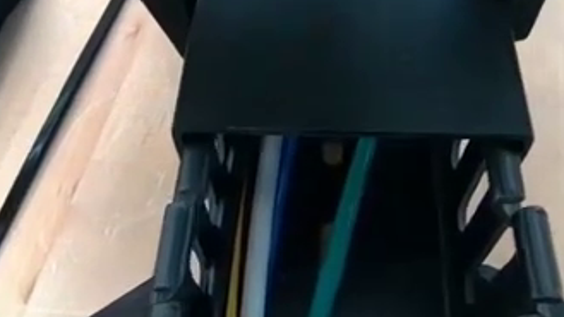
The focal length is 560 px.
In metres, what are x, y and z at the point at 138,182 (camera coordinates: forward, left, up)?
(0.134, 0.035, -0.006)

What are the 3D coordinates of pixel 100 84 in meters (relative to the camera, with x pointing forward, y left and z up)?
(0.152, 0.049, 0.020)

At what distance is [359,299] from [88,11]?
11.9cm

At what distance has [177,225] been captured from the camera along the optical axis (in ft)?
0.246

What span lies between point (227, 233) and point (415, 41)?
0.140ft

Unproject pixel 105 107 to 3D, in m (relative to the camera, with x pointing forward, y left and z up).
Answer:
(0.148, 0.047, 0.013)

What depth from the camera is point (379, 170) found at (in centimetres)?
11.8

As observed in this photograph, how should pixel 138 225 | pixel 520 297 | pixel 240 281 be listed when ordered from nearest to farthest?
pixel 520 297, pixel 240 281, pixel 138 225

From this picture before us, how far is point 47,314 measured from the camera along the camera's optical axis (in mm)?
118

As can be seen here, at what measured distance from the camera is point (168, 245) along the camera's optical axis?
0.074 meters

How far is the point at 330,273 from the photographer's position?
0.102 meters

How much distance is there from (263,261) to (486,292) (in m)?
0.038

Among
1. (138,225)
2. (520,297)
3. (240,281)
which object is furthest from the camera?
(138,225)

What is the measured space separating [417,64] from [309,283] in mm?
47

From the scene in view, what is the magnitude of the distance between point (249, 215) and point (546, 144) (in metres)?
0.077

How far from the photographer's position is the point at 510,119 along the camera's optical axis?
7.8cm

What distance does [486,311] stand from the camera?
0.092 metres

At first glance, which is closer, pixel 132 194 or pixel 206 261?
pixel 206 261

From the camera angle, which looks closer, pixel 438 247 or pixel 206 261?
pixel 206 261

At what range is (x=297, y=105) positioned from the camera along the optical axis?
82 millimetres

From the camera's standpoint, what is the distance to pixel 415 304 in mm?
104

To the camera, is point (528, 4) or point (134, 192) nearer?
point (528, 4)
